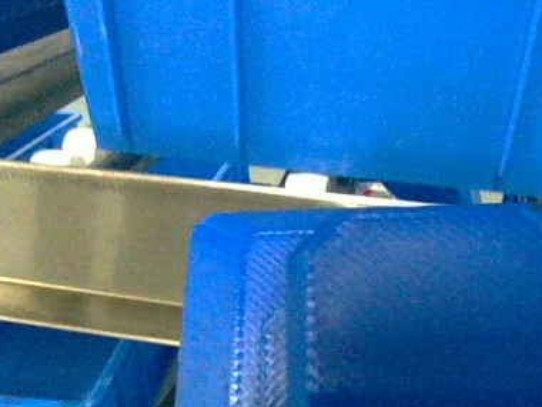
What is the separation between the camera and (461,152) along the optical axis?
0.943 feet

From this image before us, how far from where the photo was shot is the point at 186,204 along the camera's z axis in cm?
26.6

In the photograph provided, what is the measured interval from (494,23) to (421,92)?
4.4 cm

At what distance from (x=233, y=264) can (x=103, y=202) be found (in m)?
0.243

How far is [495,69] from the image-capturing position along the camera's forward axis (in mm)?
264

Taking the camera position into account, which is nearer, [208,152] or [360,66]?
[360,66]

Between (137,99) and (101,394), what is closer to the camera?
(137,99)

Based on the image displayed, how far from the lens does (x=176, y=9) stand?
291 millimetres

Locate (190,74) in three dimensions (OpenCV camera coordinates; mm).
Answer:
(-41, -66, 305)

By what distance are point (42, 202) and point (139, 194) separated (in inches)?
2.39

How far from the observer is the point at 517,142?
10.97 inches

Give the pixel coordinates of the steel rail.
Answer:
[23,246]

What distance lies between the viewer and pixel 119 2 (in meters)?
0.297

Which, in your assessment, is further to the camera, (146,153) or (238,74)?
(146,153)

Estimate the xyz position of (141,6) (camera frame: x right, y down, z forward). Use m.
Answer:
(-0.063, -0.097, 0.295)

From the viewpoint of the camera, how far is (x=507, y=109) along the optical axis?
10.68 inches

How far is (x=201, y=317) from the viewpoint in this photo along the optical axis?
2.54 inches

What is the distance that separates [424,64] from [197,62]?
11.3 centimetres
